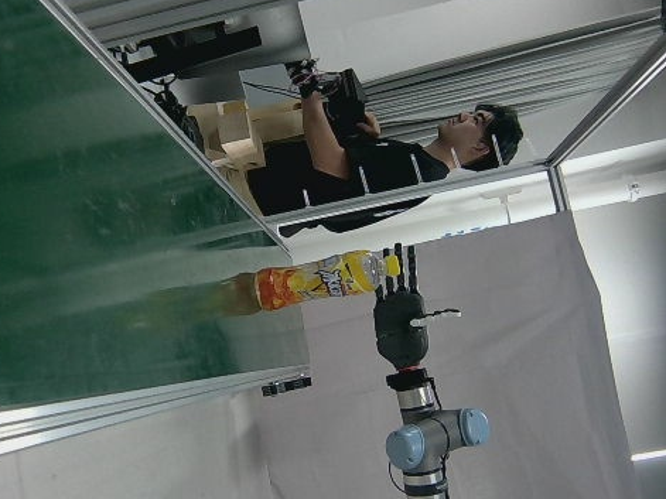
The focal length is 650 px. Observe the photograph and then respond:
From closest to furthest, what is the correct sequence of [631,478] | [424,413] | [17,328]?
[17,328] < [424,413] < [631,478]

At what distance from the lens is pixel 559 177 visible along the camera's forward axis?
1816 millimetres

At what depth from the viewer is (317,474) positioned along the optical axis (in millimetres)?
1727

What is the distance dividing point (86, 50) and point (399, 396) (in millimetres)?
1088

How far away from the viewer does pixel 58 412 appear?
321 millimetres

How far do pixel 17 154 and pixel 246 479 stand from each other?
4.348 feet

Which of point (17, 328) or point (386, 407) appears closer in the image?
point (17, 328)

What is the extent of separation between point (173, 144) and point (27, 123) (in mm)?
329

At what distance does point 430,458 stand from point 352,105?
4.370 ft

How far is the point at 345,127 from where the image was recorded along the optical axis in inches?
89.92

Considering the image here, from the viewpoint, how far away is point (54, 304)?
1.102 ft

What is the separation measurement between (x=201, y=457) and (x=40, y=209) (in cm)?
96.2

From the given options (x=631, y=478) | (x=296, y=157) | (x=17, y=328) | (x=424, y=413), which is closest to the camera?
(x=17, y=328)

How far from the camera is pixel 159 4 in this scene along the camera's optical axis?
665 millimetres

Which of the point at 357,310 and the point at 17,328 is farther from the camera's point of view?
the point at 357,310

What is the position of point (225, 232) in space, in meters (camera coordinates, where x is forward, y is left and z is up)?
(0.866, 0.144, 0.023)

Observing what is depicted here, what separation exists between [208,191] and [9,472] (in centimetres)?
38.6

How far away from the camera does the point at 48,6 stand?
1.333ft

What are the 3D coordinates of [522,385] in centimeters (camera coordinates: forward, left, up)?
(172.4, -49.3, -35.5)

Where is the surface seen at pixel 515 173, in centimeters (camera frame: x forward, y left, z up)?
(185.6, -50.8, 21.3)

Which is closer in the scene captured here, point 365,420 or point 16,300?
point 16,300

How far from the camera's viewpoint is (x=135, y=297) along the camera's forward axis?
0.47 metres

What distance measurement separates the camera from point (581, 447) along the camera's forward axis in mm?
1686
